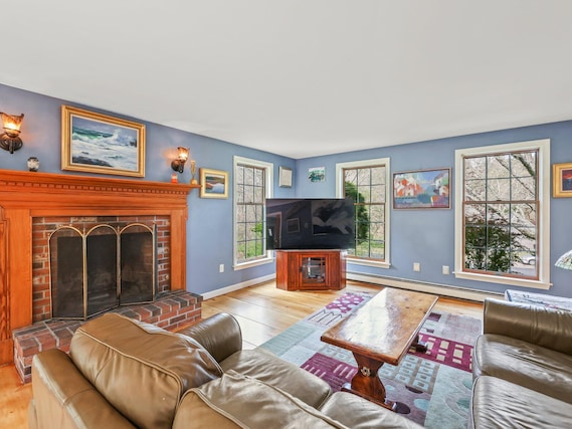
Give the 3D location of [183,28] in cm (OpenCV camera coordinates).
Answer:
(-62, -112, 163)

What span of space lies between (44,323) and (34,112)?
6.19ft

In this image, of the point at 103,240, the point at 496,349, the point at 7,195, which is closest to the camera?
the point at 496,349

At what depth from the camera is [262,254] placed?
495 cm

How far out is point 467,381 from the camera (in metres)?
2.06

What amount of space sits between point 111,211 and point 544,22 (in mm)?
3686

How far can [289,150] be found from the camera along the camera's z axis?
476 centimetres

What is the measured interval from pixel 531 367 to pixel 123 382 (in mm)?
1956

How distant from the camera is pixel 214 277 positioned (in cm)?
398

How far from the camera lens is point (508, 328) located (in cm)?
187

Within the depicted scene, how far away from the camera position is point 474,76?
2.24m

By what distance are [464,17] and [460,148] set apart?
280 centimetres

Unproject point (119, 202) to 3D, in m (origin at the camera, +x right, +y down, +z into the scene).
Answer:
(-1.77, -0.13, 2.86)

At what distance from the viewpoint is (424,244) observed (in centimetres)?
422

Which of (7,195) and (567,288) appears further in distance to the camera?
(567,288)

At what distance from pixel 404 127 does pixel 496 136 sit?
4.22 feet

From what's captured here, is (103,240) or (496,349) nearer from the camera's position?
(496,349)

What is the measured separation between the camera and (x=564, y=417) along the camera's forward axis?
1102mm

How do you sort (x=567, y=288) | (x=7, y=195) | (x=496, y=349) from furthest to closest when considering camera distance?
(x=567, y=288) > (x=7, y=195) > (x=496, y=349)

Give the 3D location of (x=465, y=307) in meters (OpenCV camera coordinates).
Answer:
(2.32, 1.21, 3.58)

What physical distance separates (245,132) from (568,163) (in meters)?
3.90

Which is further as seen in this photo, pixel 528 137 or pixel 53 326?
pixel 528 137

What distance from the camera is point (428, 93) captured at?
2.56 meters
